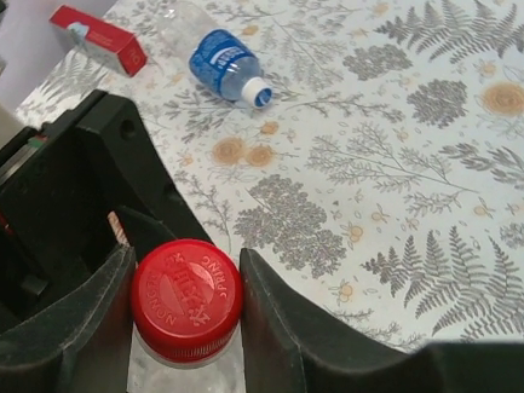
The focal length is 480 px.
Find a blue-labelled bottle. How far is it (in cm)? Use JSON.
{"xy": [220, 61], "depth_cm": 55.4}
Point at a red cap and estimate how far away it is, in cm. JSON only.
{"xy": [185, 293], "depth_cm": 12.7}
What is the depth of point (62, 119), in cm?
17.1
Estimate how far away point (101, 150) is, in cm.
16.9
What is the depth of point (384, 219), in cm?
45.5
